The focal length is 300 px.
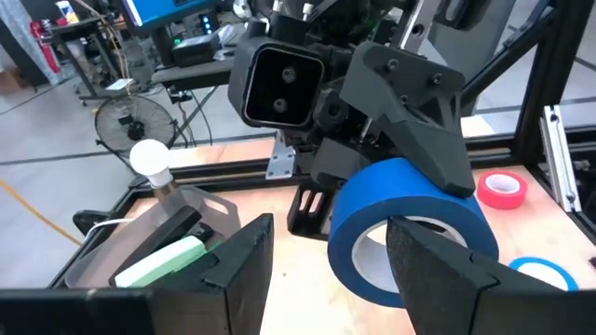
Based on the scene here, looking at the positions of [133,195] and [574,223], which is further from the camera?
[133,195]

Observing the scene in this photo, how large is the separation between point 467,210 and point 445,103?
0.07 meters

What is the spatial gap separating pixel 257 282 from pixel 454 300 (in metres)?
0.05

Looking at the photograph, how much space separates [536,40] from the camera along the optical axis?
0.39 metres

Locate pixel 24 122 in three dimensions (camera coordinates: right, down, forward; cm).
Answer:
(-369.6, -64.9, 400.2)

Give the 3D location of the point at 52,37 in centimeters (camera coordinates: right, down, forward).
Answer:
(-295.4, -158.8, 355.9)

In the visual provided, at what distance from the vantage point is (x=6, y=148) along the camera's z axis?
3329mm

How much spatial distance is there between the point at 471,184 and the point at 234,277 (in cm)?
8.3

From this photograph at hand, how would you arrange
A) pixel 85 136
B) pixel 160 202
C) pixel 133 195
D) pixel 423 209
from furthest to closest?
pixel 85 136, pixel 133 195, pixel 160 202, pixel 423 209

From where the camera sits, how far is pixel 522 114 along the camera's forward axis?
45.9 centimetres

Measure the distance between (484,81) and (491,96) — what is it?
7.613ft

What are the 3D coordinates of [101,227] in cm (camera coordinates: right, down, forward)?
(-35.3, 10.1, 53.0)

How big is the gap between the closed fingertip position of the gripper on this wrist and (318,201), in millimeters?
100

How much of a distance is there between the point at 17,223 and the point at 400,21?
2.92m

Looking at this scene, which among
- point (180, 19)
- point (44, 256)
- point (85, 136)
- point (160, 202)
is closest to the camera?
point (160, 202)

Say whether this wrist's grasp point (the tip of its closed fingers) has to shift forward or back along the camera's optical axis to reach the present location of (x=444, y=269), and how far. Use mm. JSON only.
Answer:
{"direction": "back", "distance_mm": 40}

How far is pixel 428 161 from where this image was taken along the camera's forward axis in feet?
0.35

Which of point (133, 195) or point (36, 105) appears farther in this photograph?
point (36, 105)

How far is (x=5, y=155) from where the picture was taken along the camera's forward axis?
3.17 meters

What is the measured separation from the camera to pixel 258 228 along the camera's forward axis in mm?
92

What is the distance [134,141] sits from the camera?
89.43 inches

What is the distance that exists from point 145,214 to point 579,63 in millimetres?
3520

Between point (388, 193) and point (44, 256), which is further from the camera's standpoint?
point (44, 256)

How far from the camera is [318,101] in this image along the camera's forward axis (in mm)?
173

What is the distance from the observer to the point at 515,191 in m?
0.42

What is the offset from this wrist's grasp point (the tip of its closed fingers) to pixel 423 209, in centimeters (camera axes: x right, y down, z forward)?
(3.1, -0.6, -0.9)

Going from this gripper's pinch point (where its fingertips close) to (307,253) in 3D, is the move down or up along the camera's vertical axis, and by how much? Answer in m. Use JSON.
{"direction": "down", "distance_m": 0.099}
